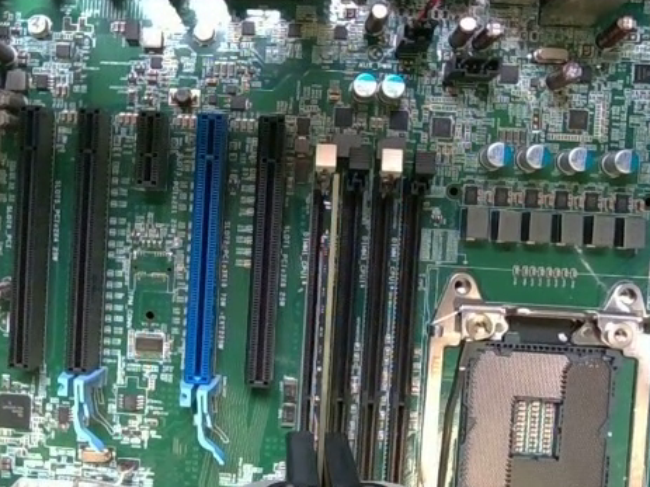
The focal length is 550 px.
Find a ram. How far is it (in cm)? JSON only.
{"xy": [327, 323], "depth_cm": 18.9}
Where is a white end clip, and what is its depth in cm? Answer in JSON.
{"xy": [327, 156], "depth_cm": 17.2}
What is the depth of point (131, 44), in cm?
19.2
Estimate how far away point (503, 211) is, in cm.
18.4
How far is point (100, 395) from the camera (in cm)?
19.5
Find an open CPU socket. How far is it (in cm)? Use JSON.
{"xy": [535, 413], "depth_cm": 18.9}
